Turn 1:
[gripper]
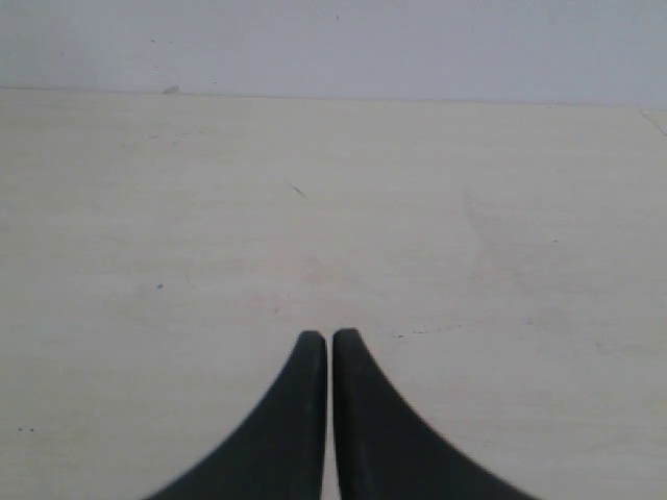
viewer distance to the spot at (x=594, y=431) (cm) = 29
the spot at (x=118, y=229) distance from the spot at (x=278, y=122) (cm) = 25
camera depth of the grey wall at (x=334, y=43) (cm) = 61
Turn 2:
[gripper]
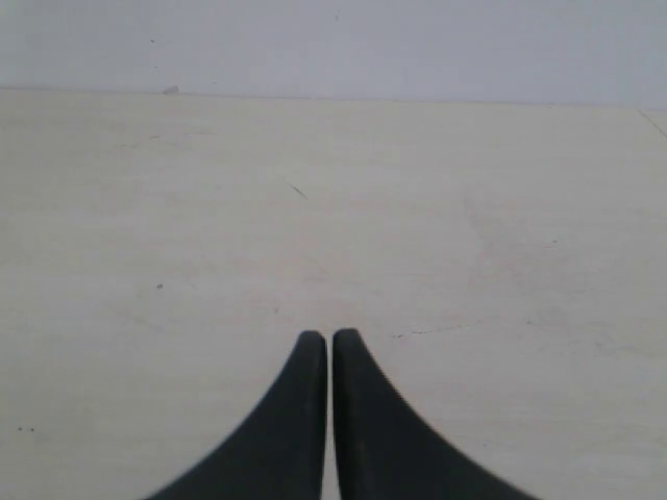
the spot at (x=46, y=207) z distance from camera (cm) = 46
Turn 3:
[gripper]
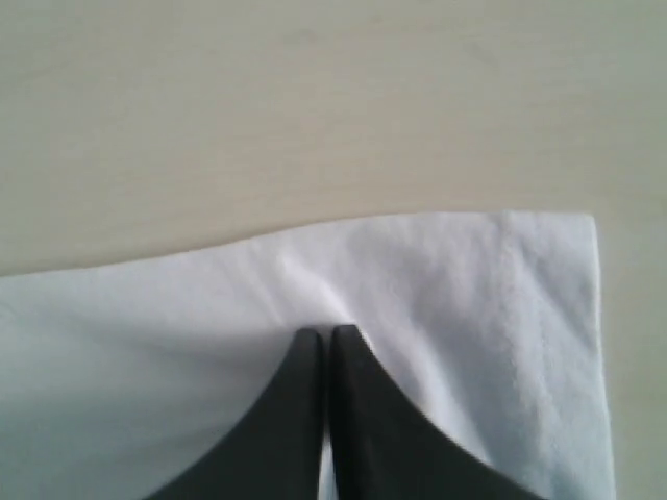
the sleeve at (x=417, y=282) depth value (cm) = 12
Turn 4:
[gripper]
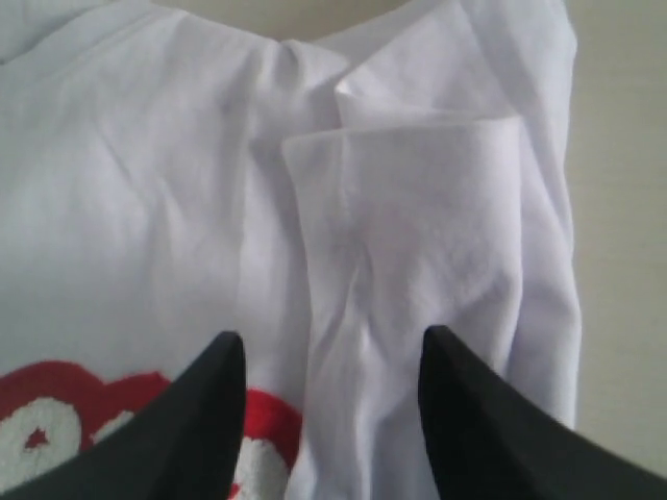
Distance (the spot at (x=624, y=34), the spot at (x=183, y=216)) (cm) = 15
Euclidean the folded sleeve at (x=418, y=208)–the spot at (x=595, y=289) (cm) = 5
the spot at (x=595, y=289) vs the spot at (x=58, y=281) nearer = spot at (x=595, y=289)
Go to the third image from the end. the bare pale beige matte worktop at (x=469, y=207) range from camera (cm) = 47
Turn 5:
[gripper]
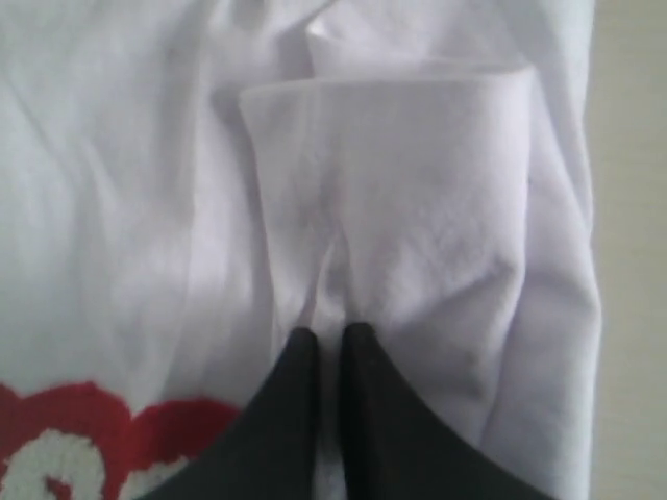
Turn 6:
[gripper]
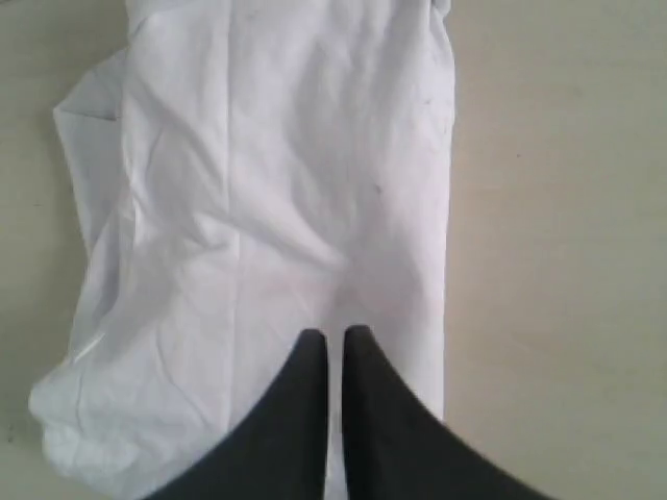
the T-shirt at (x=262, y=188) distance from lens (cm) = 25
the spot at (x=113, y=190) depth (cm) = 32
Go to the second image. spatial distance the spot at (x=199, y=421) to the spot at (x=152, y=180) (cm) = 28
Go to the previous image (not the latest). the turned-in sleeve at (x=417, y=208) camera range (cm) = 12
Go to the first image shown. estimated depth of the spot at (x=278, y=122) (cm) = 61
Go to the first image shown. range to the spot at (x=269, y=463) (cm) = 7
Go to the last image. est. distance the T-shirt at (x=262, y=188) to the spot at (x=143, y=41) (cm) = 10
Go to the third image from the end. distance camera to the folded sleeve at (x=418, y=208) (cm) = 15
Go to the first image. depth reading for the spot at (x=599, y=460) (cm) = 28
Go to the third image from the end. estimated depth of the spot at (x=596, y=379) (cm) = 14
